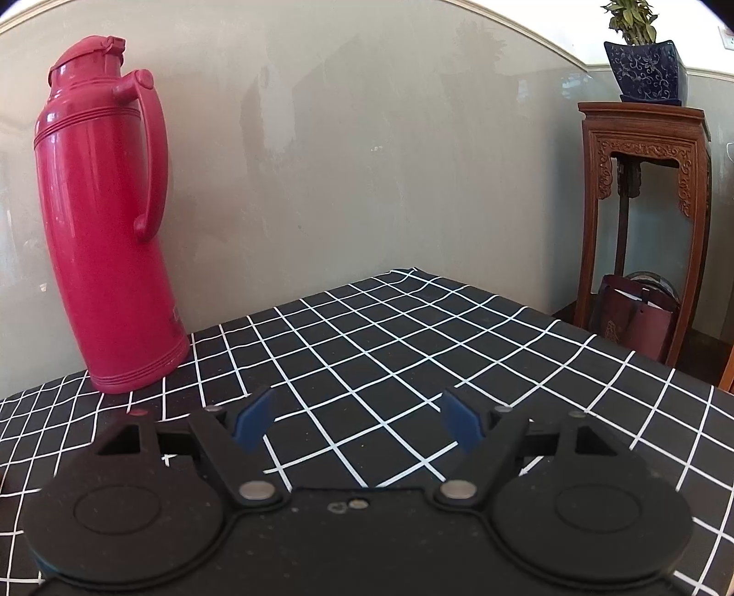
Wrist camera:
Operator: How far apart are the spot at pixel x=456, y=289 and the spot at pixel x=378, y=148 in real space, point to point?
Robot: Roughly 24.7 cm
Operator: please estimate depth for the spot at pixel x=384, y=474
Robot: Roughly 18.3 cm
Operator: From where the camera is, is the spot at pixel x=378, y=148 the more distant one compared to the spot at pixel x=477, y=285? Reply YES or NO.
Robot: NO
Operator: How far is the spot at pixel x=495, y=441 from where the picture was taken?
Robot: Roughly 7.3 cm
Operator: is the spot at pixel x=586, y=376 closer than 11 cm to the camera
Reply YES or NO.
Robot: NO
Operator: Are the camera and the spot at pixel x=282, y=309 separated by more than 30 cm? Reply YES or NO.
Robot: YES
